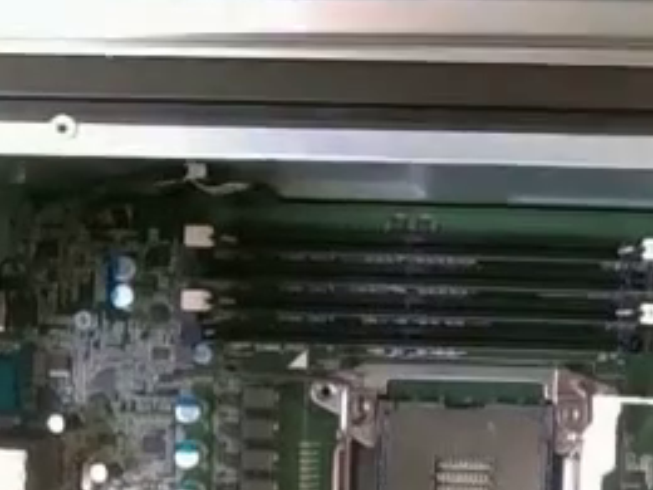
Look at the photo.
Looking at the surface at (292, 124) and the surface at (36, 368), the camera sits closer to the surface at (292, 124).
The surface at (292, 124) lies at a distance from the surface at (252, 438) of about 16.9cm.
The distance separating the surface at (641, 317) and the surface at (538, 56) is roughly 15.3cm.
The camera's distance to the surface at (247, 99) comes out to 19.0cm.
Measured from the camera, the closer of the surface at (641, 317) and the surface at (538, 56) is the surface at (538, 56).
Between the surface at (508, 116) and the surface at (252, 438), the one more in the foreground is the surface at (508, 116).
The actual distance between the surface at (247, 99) and the surface at (508, 116) is close to 4.9cm.
